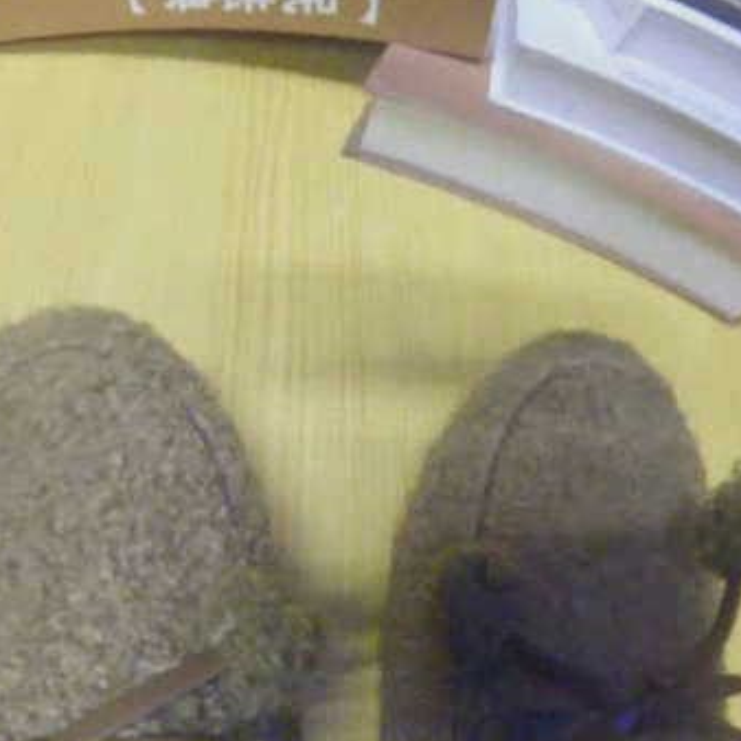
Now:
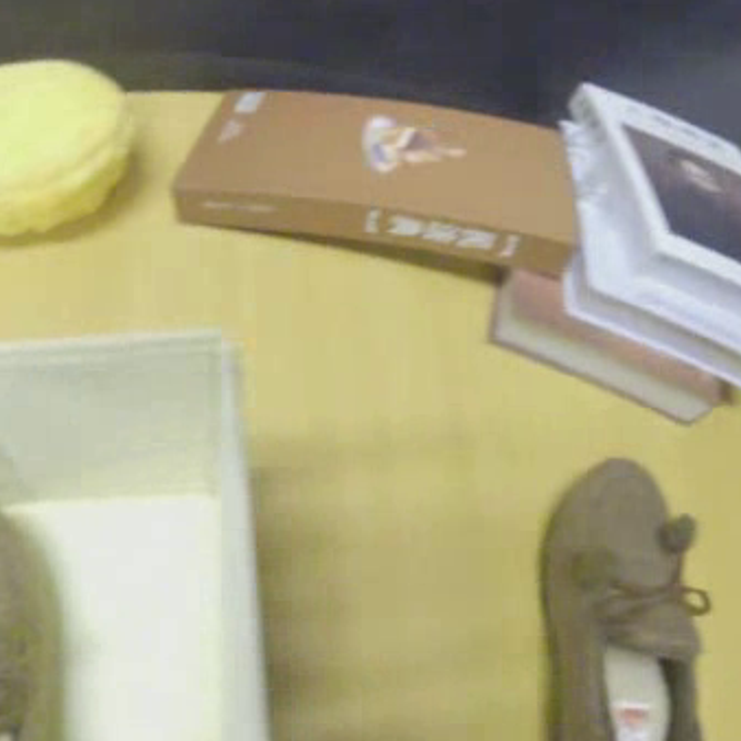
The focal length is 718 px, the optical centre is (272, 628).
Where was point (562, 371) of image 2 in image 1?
[482, 204]
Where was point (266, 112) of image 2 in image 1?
out of view
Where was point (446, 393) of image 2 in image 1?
[228, 234]
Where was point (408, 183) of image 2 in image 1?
out of view
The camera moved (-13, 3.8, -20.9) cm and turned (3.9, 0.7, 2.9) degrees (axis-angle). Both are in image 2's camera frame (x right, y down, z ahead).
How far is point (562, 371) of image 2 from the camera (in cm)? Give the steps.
Same point in image 1: (482, 204)
Lens distortion: too large to triangulate
Estimated depth: about 42.8 cm
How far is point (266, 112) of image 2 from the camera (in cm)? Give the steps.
Same point in image 1: out of view, so can't triangulate
Estimated depth: about 39.7 cm
